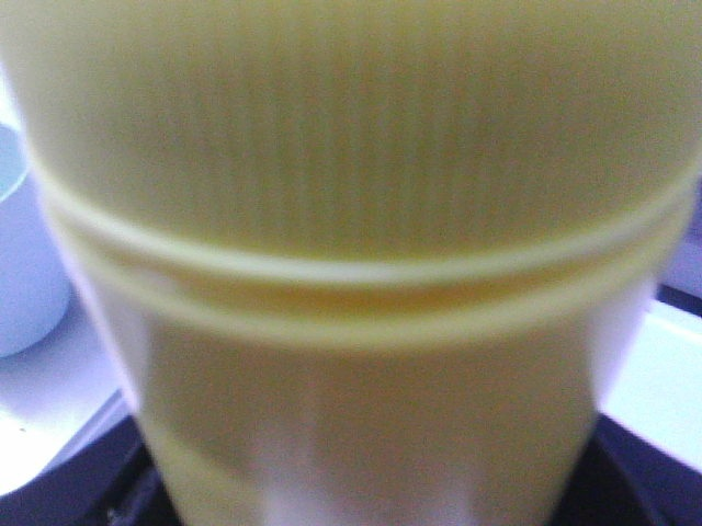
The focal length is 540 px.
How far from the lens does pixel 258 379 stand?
9.8 centimetres

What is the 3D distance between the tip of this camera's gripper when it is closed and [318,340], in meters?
0.029

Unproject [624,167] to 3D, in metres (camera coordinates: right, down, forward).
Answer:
(0.090, -0.027, 0.177)

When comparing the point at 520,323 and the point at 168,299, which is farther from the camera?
the point at 520,323

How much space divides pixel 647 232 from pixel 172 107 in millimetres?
138

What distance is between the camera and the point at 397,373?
0.128 meters

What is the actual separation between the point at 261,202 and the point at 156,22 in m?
0.052

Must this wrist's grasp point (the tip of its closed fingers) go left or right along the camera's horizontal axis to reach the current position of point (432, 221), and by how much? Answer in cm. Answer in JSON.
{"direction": "right", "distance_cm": 2.1}

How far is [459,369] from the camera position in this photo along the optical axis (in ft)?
0.330

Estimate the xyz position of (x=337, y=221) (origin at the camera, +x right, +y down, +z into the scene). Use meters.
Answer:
(-0.003, -0.008, 0.152)

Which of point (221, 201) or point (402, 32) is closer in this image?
point (402, 32)

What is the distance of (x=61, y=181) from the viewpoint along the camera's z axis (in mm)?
124

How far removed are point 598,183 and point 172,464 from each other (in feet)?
0.504

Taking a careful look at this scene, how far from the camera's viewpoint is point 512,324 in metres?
0.161

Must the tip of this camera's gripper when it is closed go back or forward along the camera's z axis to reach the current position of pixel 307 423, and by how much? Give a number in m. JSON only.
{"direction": "back", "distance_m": 0.028}

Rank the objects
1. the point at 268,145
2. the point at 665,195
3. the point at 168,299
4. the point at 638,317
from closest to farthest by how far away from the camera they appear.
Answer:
the point at 168,299 < the point at 268,145 < the point at 665,195 < the point at 638,317

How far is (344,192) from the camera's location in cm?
14.7

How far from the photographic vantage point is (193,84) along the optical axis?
0.137 meters

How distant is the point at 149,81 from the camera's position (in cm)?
13.9

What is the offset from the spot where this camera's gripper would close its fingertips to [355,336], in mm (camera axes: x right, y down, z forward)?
(-1, -11, 16)

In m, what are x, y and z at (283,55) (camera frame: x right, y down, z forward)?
(-0.015, -0.047, 0.130)

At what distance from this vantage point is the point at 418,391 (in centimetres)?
9.6

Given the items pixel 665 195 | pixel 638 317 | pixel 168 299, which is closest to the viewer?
pixel 168 299

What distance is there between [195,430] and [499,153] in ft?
0.347

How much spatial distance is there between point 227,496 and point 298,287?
9.2cm

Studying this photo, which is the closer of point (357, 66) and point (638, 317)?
point (357, 66)

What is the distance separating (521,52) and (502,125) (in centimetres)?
1.8
